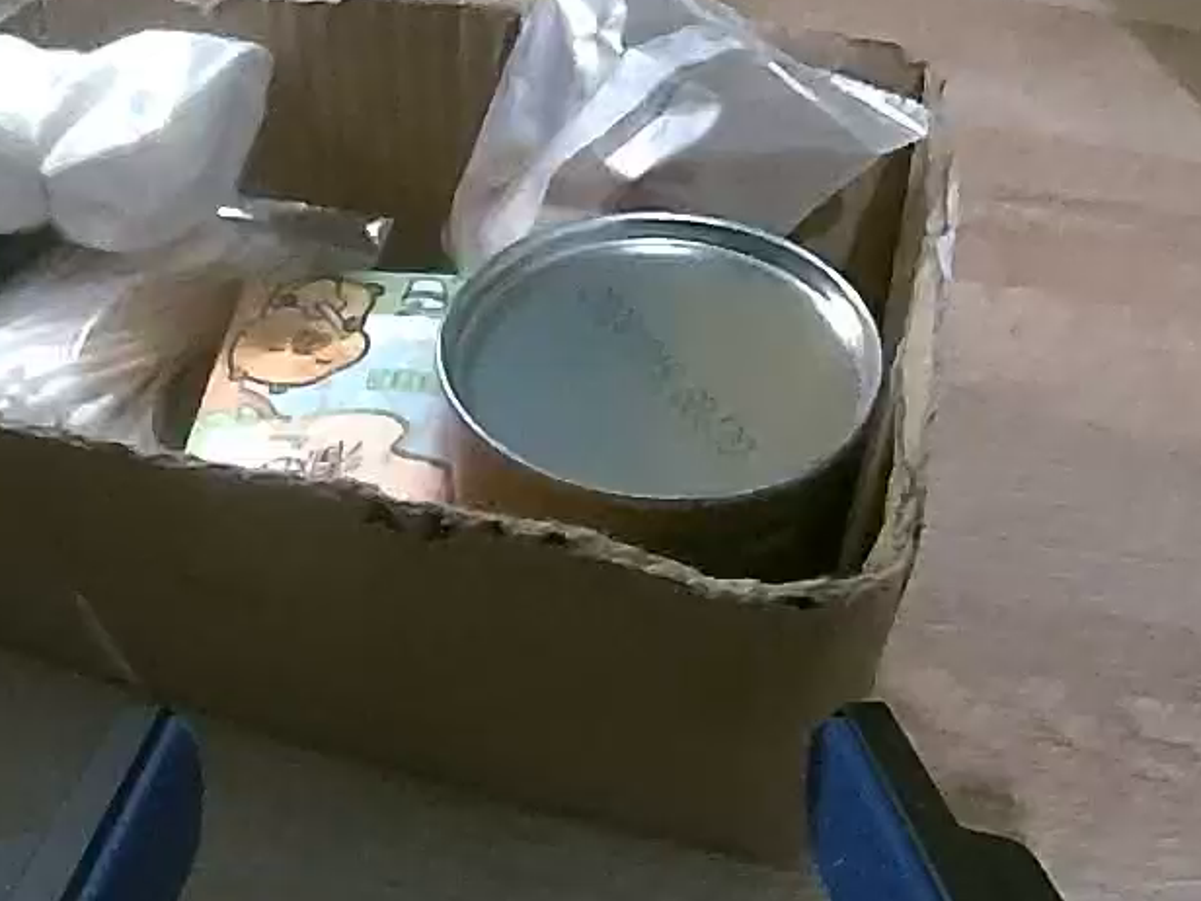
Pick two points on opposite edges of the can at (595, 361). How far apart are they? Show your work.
Physical size ≈ 5.3 cm
Edge pixels: (447, 321), (861, 434)
Size in the image = sqrt((861 - 447)^2 + (434 - 321)^2) = 429 px
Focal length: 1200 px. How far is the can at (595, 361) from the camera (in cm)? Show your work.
Depth = focal length * physical size / size in the image = 1200 * 5.3 / 429 = 14.8 cm
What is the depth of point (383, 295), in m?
0.219
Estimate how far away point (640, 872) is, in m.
0.163
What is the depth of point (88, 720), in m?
0.187
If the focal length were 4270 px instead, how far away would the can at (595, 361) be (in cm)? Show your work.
Depth = focal length * physical size / size in the image = 4270 * 5.3 / 429 = 52.8 cm
